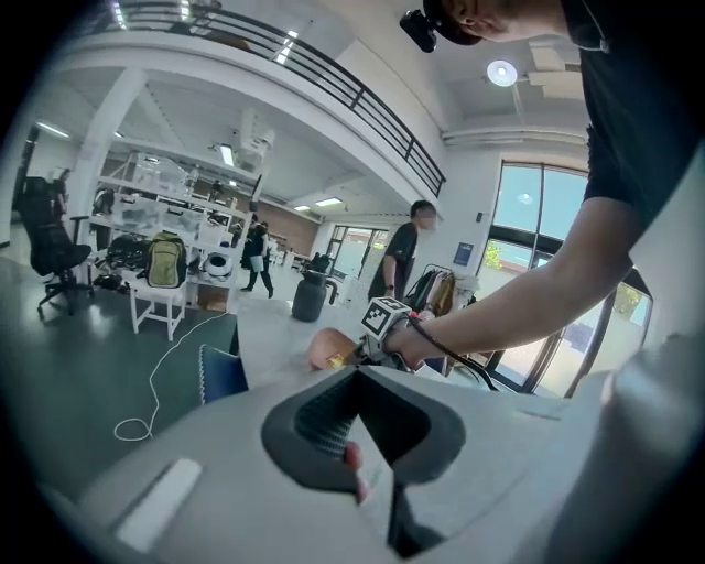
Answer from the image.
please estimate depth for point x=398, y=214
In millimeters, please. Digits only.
4111
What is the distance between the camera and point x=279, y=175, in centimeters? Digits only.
359.1
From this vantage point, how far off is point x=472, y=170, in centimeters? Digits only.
279.1
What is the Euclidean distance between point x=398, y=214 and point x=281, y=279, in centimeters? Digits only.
379.8
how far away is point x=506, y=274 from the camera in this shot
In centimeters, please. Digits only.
239.9
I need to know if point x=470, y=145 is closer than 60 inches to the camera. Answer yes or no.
no
